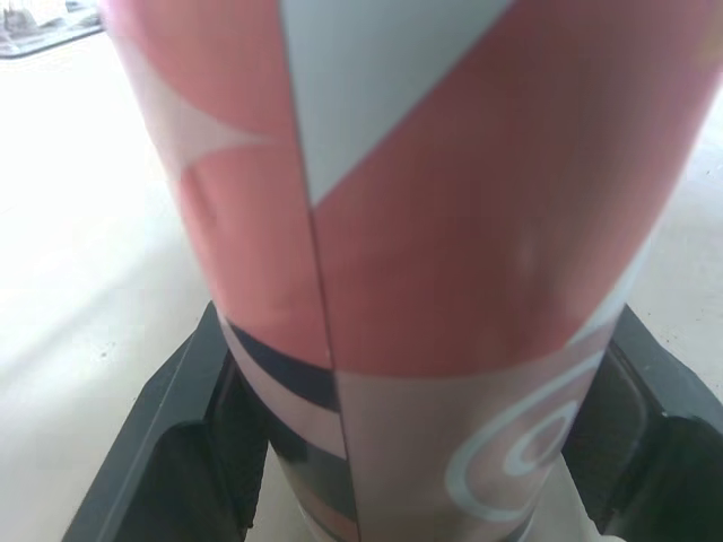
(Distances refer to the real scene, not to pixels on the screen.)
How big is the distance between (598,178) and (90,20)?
23.21 inches

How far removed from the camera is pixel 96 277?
14.6cm

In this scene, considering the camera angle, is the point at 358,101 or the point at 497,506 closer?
the point at 358,101

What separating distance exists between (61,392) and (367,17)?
4.65 inches

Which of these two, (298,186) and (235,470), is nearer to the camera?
(298,186)

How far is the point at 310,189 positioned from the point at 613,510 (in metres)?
0.063

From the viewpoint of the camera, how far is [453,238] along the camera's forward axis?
1.78 inches

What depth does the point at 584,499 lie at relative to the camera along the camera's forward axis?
67 mm

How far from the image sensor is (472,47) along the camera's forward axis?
0.120 feet

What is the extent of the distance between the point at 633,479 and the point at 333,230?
54 millimetres

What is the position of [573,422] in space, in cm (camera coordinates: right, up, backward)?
(3.2, -2.3, -6.7)

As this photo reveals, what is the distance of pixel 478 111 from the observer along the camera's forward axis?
39 millimetres

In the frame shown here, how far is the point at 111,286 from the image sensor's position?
142 millimetres

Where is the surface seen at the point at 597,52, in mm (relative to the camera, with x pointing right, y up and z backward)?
(20, 19, -38)

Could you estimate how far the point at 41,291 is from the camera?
0.468ft

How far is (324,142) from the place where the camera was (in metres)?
0.042

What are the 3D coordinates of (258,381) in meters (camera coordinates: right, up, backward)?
(-0.014, -0.015, -0.060)

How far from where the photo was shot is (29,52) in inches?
16.85

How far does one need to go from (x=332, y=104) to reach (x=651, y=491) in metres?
0.064

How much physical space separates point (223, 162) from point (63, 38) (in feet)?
1.805

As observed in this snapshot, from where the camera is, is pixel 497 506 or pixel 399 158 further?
pixel 497 506
